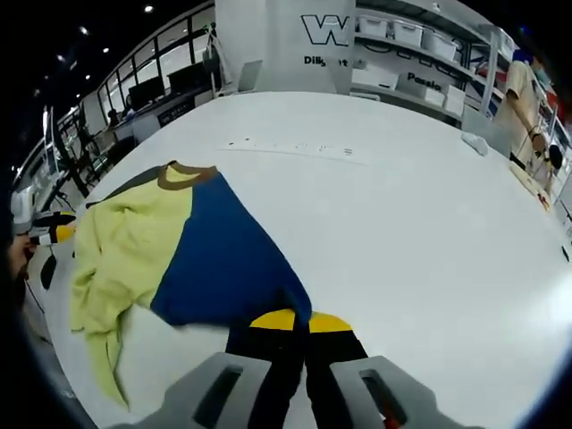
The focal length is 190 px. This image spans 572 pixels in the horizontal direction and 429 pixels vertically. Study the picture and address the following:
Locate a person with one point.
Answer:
[521, 89]

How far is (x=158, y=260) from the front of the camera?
6.32 inches

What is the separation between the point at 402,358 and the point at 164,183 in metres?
0.392

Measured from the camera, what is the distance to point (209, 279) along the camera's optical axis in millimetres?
149

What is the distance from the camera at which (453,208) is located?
0.217 m

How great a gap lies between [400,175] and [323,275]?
21.7 centimetres

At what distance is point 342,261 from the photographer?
0.173 metres

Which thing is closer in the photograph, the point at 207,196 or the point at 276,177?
the point at 207,196

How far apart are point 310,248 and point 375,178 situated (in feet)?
0.522

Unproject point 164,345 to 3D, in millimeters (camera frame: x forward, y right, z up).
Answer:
(114, -121, -112)

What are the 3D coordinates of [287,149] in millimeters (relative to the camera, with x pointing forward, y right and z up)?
(314, -16, 131)

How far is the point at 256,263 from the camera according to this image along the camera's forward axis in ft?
0.522

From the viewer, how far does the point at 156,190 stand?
0.246m

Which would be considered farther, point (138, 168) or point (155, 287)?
point (138, 168)

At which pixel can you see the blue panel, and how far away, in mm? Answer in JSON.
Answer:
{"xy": [224, 264], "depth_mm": 160}

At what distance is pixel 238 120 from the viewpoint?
0.451 metres

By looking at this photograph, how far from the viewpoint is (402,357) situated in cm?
10.9

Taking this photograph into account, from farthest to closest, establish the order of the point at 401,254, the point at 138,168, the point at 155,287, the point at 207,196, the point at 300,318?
the point at 138,168, the point at 207,196, the point at 401,254, the point at 155,287, the point at 300,318

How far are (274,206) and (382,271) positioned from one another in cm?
14.0
